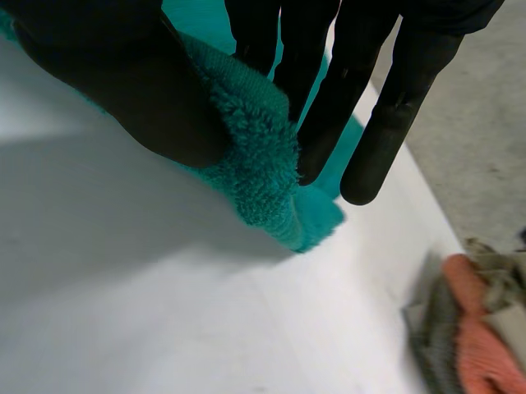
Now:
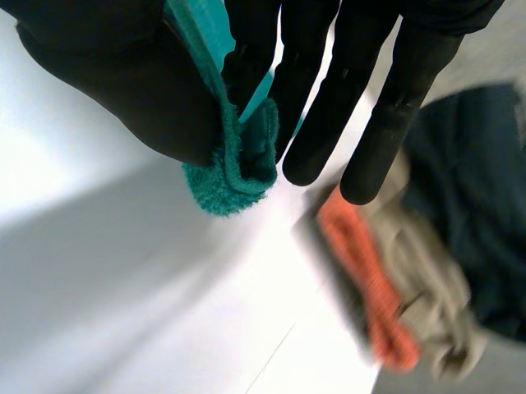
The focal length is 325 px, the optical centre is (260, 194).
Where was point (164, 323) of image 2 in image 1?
out of view
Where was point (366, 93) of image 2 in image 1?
[418, 170]
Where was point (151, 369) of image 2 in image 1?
out of view
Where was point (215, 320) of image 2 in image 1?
out of view
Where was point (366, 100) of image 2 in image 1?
[419, 178]
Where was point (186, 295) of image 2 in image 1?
out of view
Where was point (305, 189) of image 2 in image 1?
[399, 304]
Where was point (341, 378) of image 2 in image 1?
out of view
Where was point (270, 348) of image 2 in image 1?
out of view
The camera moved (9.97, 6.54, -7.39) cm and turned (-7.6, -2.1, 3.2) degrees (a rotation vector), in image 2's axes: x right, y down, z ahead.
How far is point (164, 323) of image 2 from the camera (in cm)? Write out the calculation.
Same point in image 1: out of view, so can't triangulate
Estimated depth ≈ 23.4 cm
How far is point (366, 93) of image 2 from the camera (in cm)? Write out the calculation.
Same point in image 1: (418, 170)
Lens distortion: small
Without the rotation = (418, 170) rotated by (7.6, 2.1, -3.2) degrees = (434, 116)
Shift in x = 434 - 366 = 68 px
Pixels from centre = 434 - 260 = 174 px
Depth = (focal length · move right - pixels from centre · move ahead) / shift = (325 · 9.97 - 174 · (-7.39)) / 68 = (3240.25 - (-1285.86)) / 68 = 4526.11 / 68 = 66.6 cm
